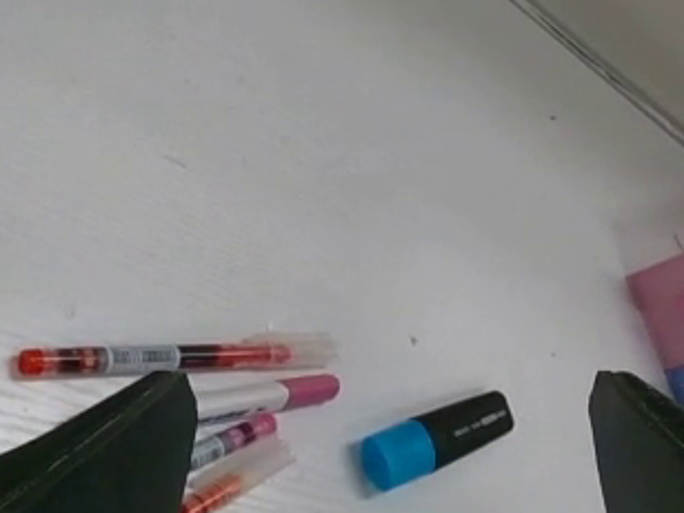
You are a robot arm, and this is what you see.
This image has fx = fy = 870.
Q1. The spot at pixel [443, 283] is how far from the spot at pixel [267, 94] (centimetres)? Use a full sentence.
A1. The actual distance between the spot at pixel [267, 94] and the spot at pixel [443, 283] is close to 13.6 cm.

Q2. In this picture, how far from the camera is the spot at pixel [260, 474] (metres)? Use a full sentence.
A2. The z-distance from the camera to the spot at pixel [260, 474] is 0.350 m.

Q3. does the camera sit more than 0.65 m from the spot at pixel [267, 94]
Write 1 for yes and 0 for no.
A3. 0

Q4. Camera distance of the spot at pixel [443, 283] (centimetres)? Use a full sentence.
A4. The spot at pixel [443, 283] lies at roughly 47.1 cm from the camera.

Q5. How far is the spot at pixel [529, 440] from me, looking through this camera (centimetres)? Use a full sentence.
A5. The spot at pixel [529, 440] is at a depth of 47.0 cm.

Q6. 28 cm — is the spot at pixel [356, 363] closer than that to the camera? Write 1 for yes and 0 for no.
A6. 0

